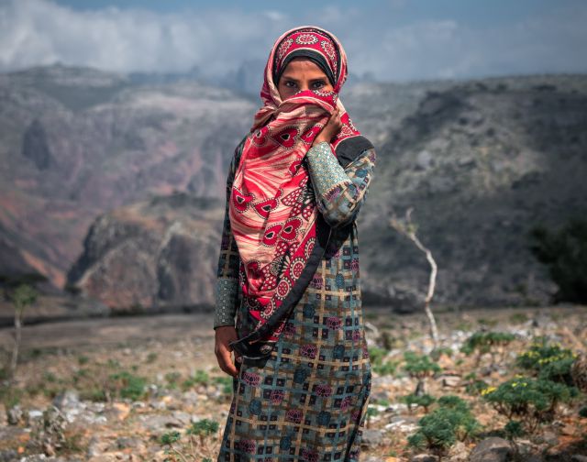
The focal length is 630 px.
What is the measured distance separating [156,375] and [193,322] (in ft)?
50.4

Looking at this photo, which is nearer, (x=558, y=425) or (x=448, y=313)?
(x=558, y=425)

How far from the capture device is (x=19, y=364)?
13.8 m

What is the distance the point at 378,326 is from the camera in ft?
47.9

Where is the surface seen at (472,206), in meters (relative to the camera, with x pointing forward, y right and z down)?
(43.69, 12.36, -1.68)

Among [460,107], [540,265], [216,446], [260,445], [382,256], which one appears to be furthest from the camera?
[460,107]

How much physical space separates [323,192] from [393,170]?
178 feet

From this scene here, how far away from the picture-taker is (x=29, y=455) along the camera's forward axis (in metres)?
4.08

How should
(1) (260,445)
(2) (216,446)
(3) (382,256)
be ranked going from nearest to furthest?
(1) (260,445)
(2) (216,446)
(3) (382,256)

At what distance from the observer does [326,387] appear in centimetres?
220

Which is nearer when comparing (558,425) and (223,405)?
(558,425)

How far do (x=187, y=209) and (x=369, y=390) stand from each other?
66317 mm

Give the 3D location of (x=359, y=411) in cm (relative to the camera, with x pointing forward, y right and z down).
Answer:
(230, 24, 65)

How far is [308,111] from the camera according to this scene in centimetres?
220

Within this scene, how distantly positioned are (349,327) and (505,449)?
1591 mm

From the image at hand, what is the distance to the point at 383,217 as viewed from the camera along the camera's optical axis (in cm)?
4912

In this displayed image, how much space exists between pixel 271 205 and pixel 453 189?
46734 mm

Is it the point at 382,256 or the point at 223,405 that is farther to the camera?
the point at 382,256

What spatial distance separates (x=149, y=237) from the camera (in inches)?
2518

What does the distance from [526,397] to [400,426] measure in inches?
35.2

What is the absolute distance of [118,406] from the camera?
543 cm

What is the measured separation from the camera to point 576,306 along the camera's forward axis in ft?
46.8

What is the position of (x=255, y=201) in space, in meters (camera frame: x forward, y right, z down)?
(2.23, -0.13, -0.10)
